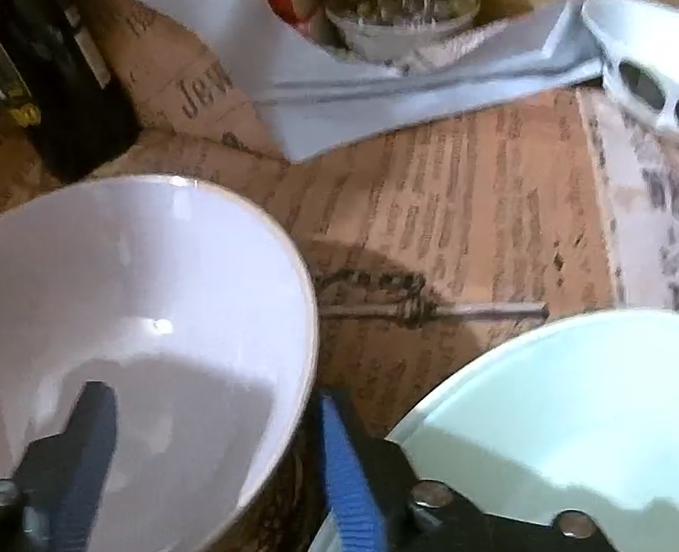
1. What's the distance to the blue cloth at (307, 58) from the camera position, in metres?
0.304
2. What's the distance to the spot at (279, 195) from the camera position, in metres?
0.251
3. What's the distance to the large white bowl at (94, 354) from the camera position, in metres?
0.179
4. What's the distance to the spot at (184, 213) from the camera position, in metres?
0.172
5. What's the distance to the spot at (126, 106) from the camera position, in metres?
0.296
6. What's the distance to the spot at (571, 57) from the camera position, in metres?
0.299
